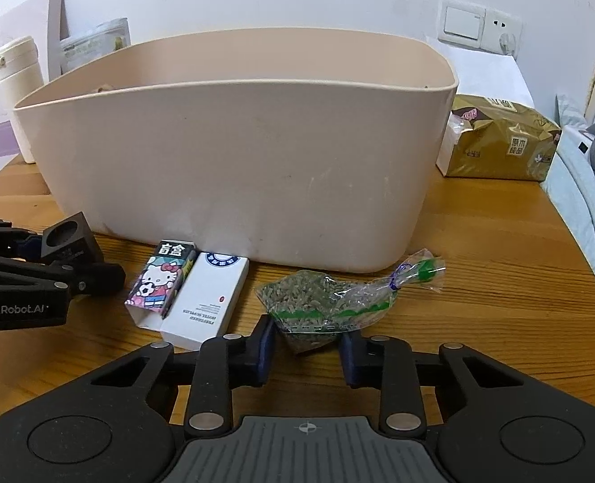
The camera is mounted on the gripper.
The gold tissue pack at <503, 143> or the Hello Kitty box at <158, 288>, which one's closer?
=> Going with the Hello Kitty box.
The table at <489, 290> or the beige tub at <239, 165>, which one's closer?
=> Going with the beige tub.
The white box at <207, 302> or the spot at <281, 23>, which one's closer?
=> Going with the white box at <207, 302>.
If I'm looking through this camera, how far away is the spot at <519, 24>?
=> About 42.5 centimetres.
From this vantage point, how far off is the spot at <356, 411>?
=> Roughly 13.8 centimetres from the viewpoint.
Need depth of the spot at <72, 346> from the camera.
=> Estimated at 16.0 centimetres.
